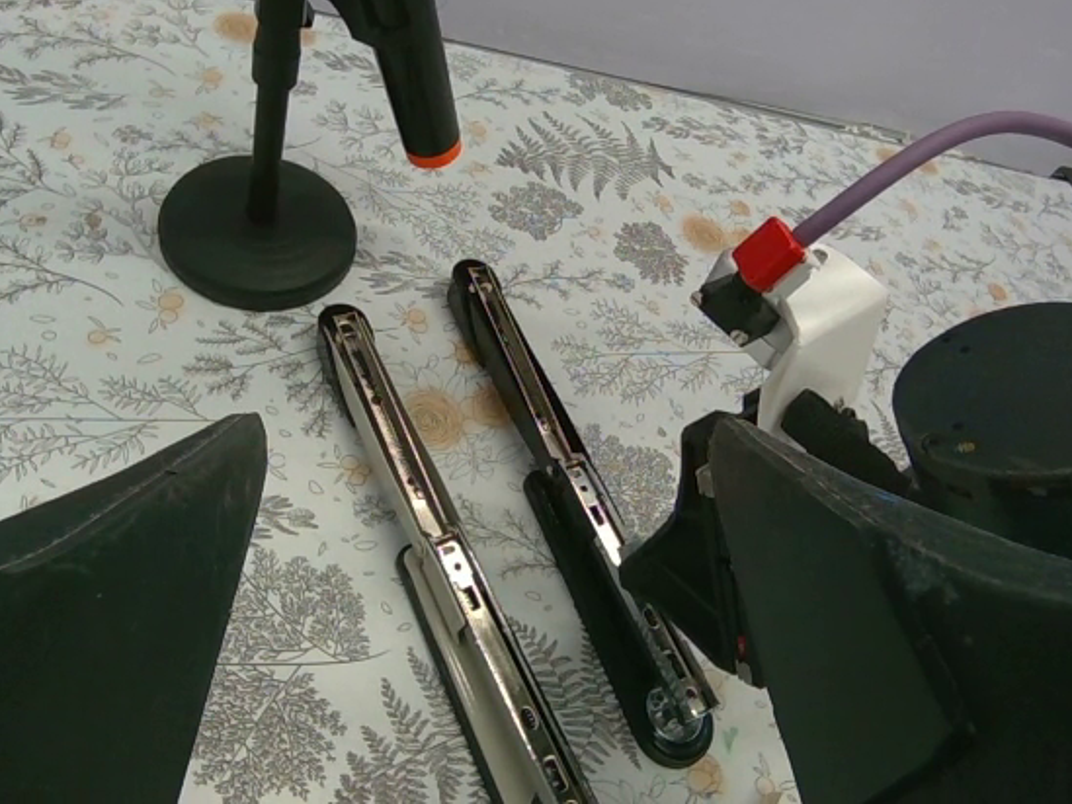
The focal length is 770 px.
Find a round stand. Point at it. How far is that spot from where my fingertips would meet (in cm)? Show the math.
Where the fingertips would meet: at (489, 435), depth ≈ 14.9 cm
Round stand: at (284, 266), depth ≈ 43.9 cm
Ahead = object depth − fingertip depth = 43.9 − 14.9 = 29.0 cm
Right of the fingertips ≈ -12.0 cm
Down from the fingertips ≈ -6.2 cm
Straight-line distance = √(ahead² + right² + down²) = √(29.0² + (-12.0)² + (-6.2)²) = 32.0 cm
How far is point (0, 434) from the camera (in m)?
0.35
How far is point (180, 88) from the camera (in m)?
0.52
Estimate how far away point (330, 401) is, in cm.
41.5
